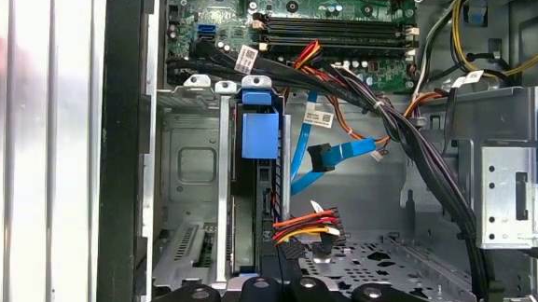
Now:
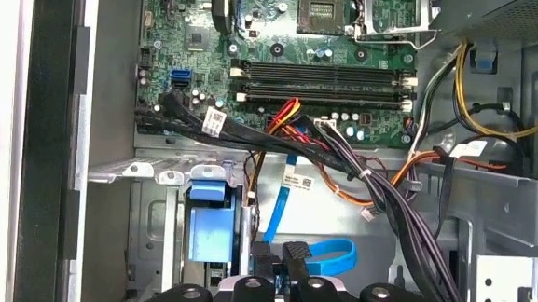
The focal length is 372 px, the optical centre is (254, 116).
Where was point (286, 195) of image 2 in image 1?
[308, 130]
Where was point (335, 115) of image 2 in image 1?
[346, 62]
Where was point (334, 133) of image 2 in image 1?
[349, 74]
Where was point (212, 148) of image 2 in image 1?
hidden
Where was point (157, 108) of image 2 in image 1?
[186, 58]
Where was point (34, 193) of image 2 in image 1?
[115, 95]
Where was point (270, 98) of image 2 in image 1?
[290, 45]
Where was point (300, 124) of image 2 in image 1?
[319, 65]
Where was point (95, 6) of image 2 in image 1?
out of view
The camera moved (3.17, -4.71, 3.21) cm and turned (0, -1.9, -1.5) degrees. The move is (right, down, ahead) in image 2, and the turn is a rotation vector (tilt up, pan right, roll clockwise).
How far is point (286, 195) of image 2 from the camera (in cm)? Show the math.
In image 1: (308, 130)
Lens distortion: small
With the camera's turn undone = (308, 130) rotated by (0, 1.9, 1.5) degrees = (320, 132)
Parallax in y = 132 - 195 = -63 px
Pixels from centre = 132 - 116 = 16 px
Depth = (focal length × move down - pixels from centre × move ahead) / parallax = (372 × (-4.71) - 16 × 3.21) / (-63) = (-1752.12 - 51.36) / (-63) = -1803.48 / (-63) = 28.6 cm
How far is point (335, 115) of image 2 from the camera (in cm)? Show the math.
In image 1: (346, 62)
Lens distortion: small
With the camera's turn undone = (346, 62) rotated by (0, 1.9, 1.5) degrees = (361, 64)
Parallax in y = 64 - 115 = -51 px
Pixels from centre = 64 - 116 = -52 px
Depth = (focal length × move down - pixels from centre × move ahead) / parallax = (372 × (-4.71) - (-52) × 3.21) / (-51) = (-1752.12 - (-166.92)) / (-51) = -1585.2 / (-51) = 31.1 cm
